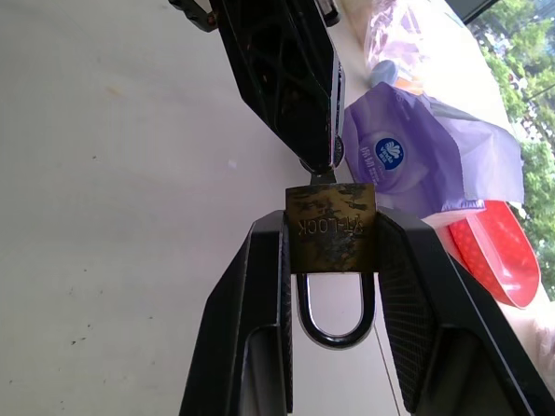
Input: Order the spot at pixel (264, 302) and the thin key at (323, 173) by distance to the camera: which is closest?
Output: The spot at pixel (264, 302).
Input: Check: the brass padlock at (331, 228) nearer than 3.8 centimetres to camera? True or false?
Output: False.
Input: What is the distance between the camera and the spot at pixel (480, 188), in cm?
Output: About 27.0 centimetres.
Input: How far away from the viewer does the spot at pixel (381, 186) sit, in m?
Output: About 0.298 metres.
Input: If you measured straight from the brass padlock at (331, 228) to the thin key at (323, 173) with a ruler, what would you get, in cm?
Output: About 2.8 centimetres.
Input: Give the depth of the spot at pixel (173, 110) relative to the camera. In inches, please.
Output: About 8.7 inches.
